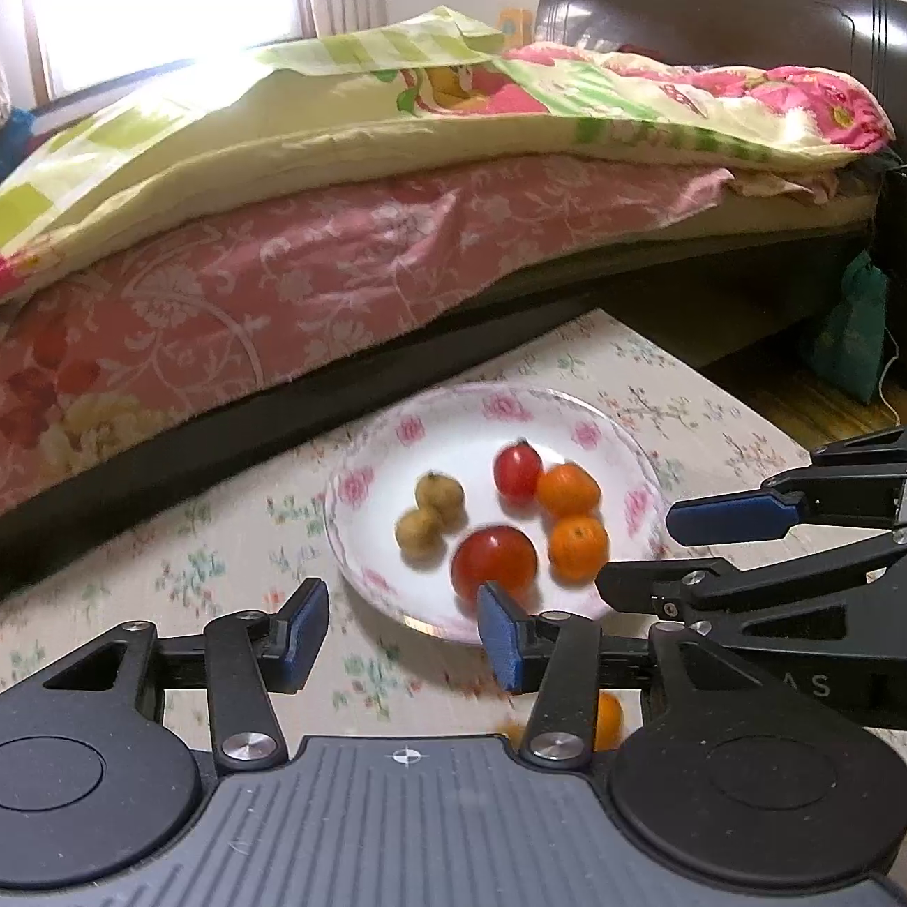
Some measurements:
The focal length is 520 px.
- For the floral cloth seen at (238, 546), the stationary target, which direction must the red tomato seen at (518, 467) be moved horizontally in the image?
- left
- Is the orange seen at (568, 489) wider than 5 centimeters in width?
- no
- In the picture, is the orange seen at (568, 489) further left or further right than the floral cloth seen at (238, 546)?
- right
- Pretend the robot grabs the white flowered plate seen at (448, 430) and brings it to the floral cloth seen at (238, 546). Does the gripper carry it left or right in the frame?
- left
